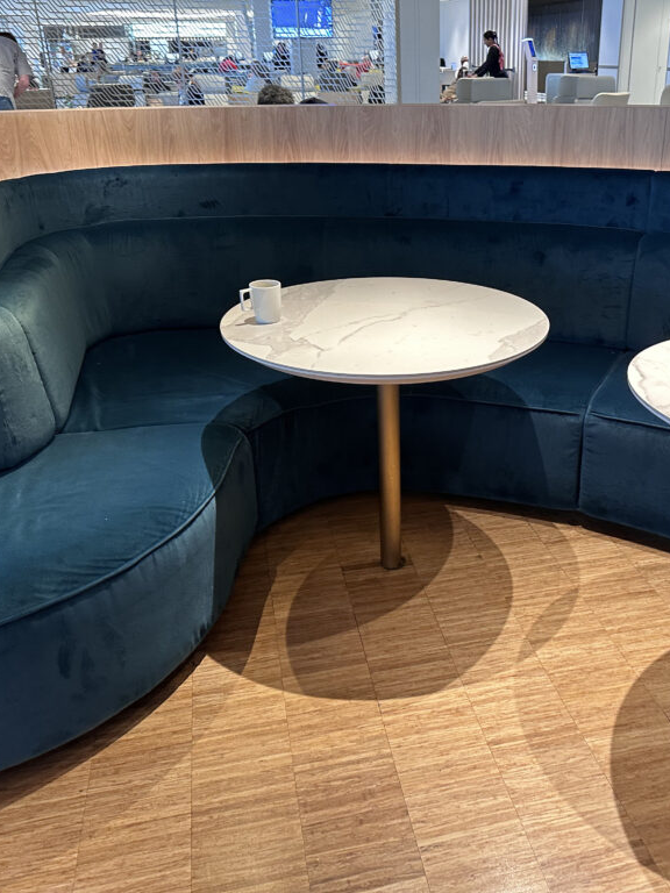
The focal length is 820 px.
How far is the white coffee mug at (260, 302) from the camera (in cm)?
207.6
